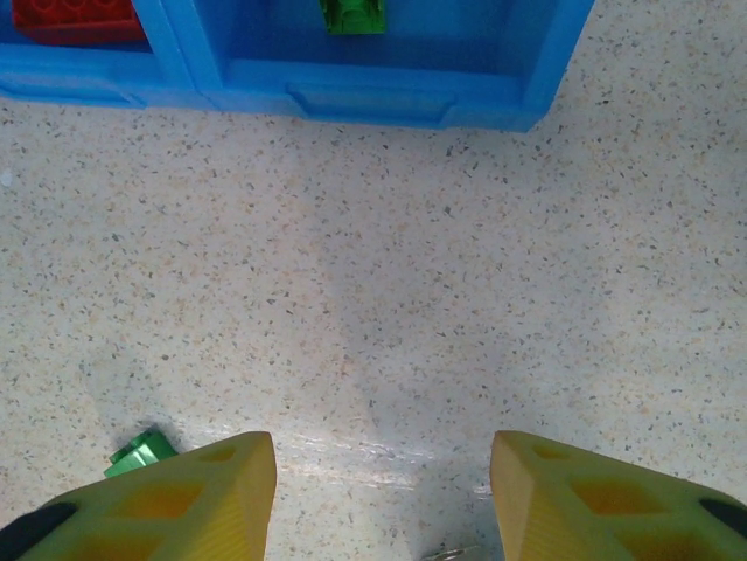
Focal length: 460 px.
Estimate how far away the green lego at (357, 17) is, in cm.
23.8
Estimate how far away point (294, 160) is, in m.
0.25
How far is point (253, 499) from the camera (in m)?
0.08
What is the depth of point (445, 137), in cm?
24.8
